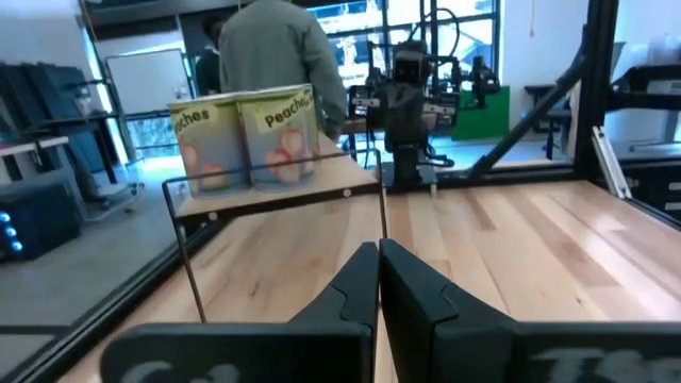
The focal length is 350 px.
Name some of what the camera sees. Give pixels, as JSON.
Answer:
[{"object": "person", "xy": [282, 48]}]

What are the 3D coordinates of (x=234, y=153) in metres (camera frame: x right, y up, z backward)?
(-0.110, 0.041, -0.346)

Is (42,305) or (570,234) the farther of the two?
(42,305)

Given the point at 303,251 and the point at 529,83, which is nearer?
the point at 303,251

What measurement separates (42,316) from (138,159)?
2.52m

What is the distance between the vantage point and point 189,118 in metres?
0.33

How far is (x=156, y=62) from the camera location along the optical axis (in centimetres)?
373.0

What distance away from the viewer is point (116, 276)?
7.092 feet

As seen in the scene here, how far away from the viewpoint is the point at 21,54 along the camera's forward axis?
3.41 metres

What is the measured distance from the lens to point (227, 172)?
12.66 inches

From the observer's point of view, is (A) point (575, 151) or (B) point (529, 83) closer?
(A) point (575, 151)

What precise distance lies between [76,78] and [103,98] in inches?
12.52

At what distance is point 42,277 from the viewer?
7.426ft

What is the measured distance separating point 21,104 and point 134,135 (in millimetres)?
977

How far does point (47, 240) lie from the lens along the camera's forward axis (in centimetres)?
265.6

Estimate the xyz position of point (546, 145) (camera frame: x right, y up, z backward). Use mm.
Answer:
(1967, 483, -3324)

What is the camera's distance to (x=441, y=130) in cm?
58.2

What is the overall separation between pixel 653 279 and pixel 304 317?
0.49m
